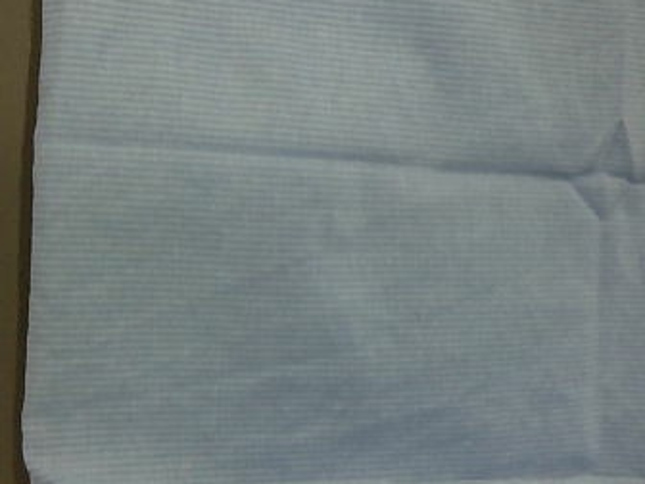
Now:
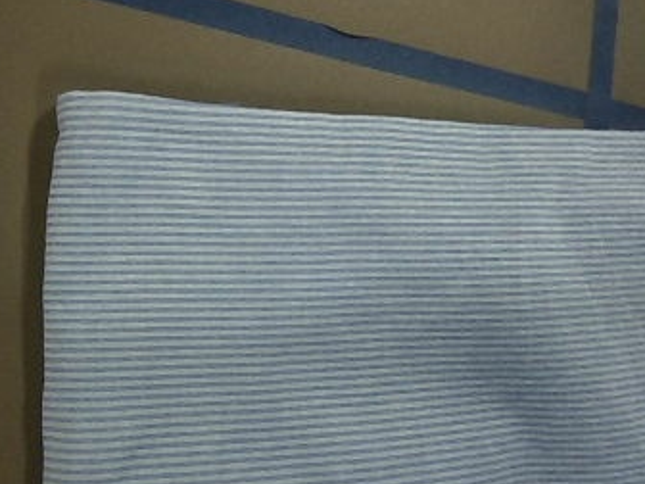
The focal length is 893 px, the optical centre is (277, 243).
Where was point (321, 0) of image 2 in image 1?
out of view
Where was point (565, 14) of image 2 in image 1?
out of view
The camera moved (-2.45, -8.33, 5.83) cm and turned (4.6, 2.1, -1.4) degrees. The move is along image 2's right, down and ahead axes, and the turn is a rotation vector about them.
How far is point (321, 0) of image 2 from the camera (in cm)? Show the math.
In image 1: out of view, so can't triangulate
Estimated depth ~ 27.7 cm
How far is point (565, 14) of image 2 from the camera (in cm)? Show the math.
In image 1: out of view, so can't triangulate
Estimated depth ~ 30.5 cm
